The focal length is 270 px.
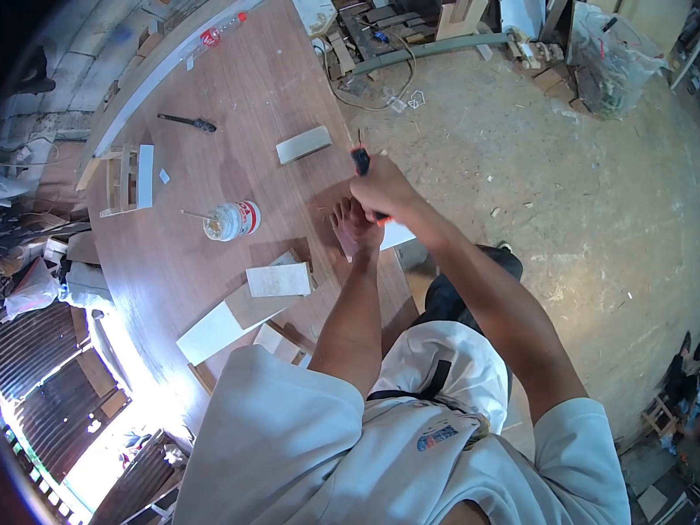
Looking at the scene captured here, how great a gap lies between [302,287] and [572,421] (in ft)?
1.746

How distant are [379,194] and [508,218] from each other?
1.155 m

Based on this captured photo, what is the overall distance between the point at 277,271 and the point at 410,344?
31.6 cm

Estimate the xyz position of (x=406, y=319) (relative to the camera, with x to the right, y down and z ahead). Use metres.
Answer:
(0.128, 0.131, 0.601)

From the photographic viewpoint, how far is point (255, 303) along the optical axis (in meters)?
0.625

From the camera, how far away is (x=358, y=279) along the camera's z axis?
1.355 feet

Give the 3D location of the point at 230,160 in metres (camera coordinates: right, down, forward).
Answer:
(-0.307, -0.257, 0.601)

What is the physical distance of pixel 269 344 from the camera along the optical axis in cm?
66.5

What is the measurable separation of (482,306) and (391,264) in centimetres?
31.0

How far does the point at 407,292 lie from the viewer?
588mm

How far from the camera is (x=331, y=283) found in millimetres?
615

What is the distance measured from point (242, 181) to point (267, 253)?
0.628 feet

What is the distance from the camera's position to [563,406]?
6.83 inches

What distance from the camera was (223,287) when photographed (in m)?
0.683

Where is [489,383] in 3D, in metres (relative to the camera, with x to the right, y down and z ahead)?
(0.272, 0.243, 0.443)

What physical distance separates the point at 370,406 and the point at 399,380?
0.108 m

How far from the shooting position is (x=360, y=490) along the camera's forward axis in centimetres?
13.1

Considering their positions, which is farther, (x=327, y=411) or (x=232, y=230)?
(x=232, y=230)

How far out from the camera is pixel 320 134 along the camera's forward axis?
524mm
